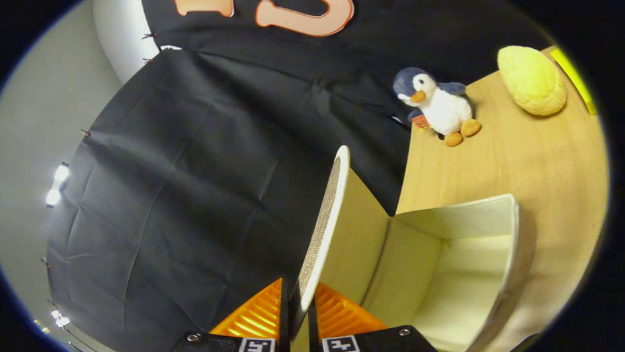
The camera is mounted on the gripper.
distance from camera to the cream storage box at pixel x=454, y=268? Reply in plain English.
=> Depth: 26.9 centimetres.
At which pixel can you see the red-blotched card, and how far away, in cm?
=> No red-blotched card in view, so I can't say.
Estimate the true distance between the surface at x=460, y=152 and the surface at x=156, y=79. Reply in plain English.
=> 131.6 centimetres
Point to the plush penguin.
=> x=438, y=106
